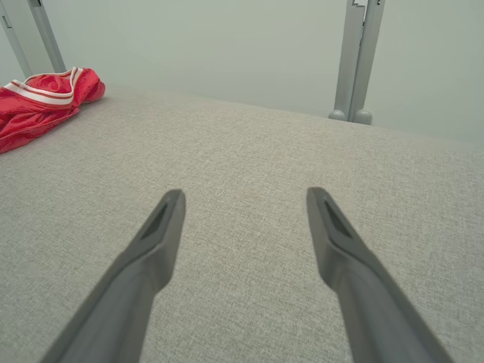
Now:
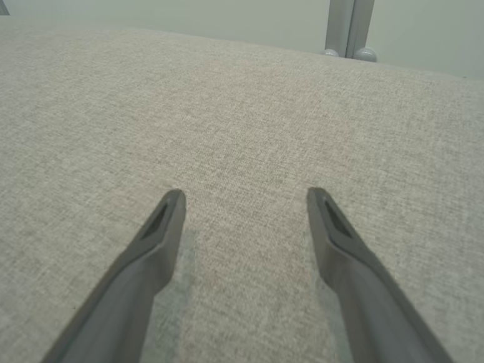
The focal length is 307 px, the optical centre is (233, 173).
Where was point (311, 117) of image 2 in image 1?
[355, 158]
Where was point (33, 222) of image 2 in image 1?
[247, 203]
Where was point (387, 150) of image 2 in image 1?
[394, 172]
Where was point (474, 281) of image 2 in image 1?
[432, 216]
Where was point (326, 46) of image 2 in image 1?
[335, 107]
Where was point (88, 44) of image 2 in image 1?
[203, 114]
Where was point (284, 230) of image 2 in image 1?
[358, 202]
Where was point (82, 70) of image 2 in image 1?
[214, 132]
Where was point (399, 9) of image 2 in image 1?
[387, 83]
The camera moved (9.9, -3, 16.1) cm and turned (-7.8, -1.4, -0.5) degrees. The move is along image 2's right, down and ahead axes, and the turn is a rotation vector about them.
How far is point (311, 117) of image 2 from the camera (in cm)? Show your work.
Same point in image 1: (355, 158)
Lens distortion: small
Without the rotation = (355, 158) rotated by (7.8, 1.4, 0.5) degrees = (366, 116)
Disparity in x = 366 − 311 = 55 px
Pixels from centre = 366 − 233 = 133 px
Depth = (focal length × move right − pixels from centre × move ahead) ÷ disparity = (307 × 9.9 − 133 × 16.1) ÷ 55 = (3039.3 − 2141.3) ÷ 55 = 898 ÷ 55 = 16.3 cm
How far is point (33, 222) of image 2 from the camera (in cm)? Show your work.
Same point in image 1: (247, 203)
Lens distortion: small
Without the rotation = (247, 203) rotated by (7.8, 1.4, 0.5) degrees = (254, 161)
Disparity in x = 254 − 33 = 221 px
Pixels from centre = 254 − 233 = 21 px
Depth = (focal length × move right − pixels from centre × move ahead) ÷ disparity = (307 × 9.9 − 21 × 16.1) ÷ 221 = (3039.3 − 338.1) ÷ 221 = 2701.2 ÷ 221 = 12.2 cm
